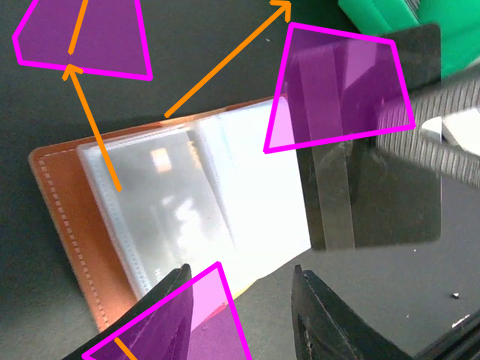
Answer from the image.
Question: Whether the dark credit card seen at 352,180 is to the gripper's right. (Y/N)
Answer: Y

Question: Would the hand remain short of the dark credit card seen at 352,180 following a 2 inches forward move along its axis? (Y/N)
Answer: N

